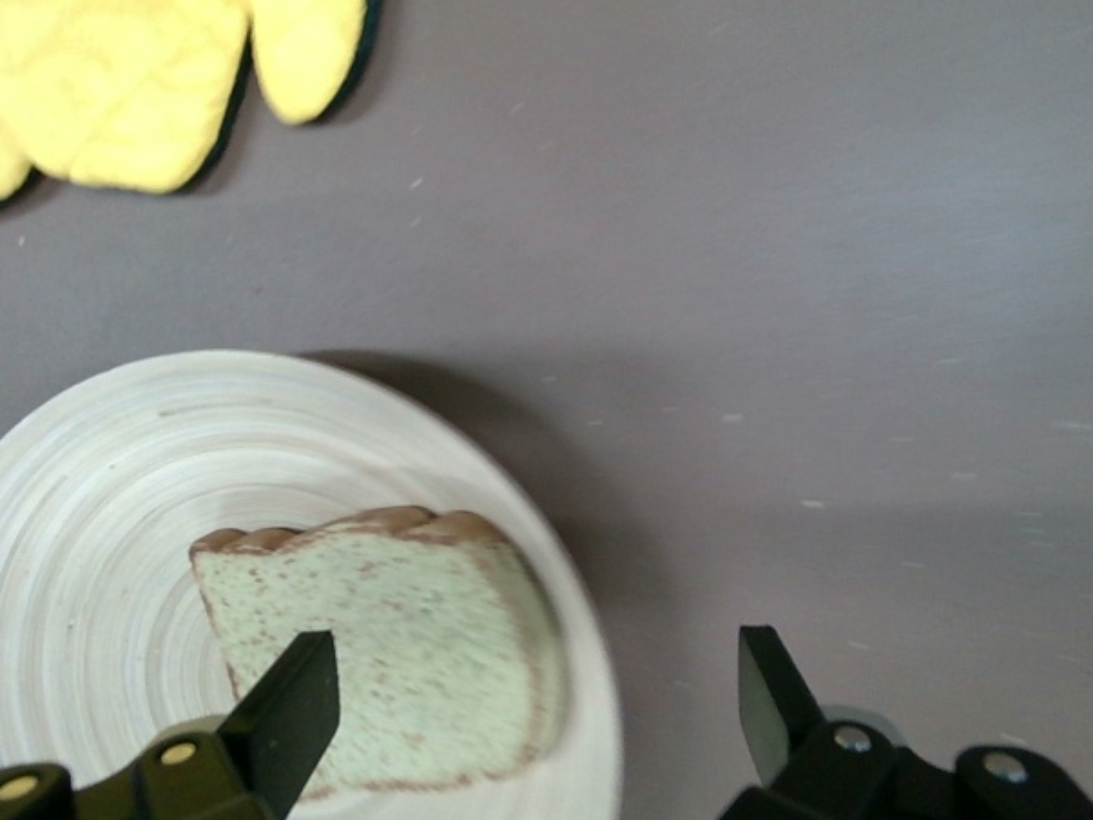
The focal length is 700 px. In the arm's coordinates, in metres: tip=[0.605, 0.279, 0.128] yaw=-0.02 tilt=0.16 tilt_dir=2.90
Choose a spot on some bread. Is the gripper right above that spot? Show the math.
Bread: pixel (454, 684)
Where the gripper would land: (605, 507)
Gap right in the image ≈ -0.053 m
Gap up in the image ≈ -0.059 m
Image right, in the arm's axes = (cos(yaw), sin(yaw)) = (cos(-0.02), sin(-0.02)) = (1.000, -0.020)
Image up, in the arm's axes = (-sin(yaw), cos(yaw)) = (0.020, 1.000)
Move = gap right · image right + gap up · image up = -0.053 · (1.000, -0.020) + (-0.059) · (0.020, 1.000) = (-0.054, -0.058) m
Target = tip + move = (0.605, 0.279) + (-0.054, -0.058) = (0.551, 0.221) m
Length of the move = √((-0.054)² + (-0.058)²) = 0.079 m
Lined up (within 0.02 m)? 0.079 ≥ 0.02, so no
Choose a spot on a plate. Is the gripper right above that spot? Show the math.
Plate: pixel (171, 449)
Where the gripper would land: (605, 507)
Gap right in the image ≈ -0.174 m
Gap up in the image ≈ 0.028 m
Image right, in the arm's axes = (cos(yaw), sin(yaw)) = (cos(-0.02), sin(-0.02)) = (1.000, -0.020)
Image up, in the arm's axes = (-sin(yaw), cos(yaw)) = (0.020, 1.000)
Move = gap right · image right + gap up · image up = -0.174 · (1.000, -0.020) + 0.028 · (0.020, 1.000) = (-0.173, 0.031) m
Target = tip + move = (0.605, 0.279) + (-0.173, 0.031) = (0.432, 0.310) m
Length of the move = √((-0.173)² + 0.031²) = 0.176 m
Lined up (within 0.02 m)? 0.176 ≥ 0.02, so no
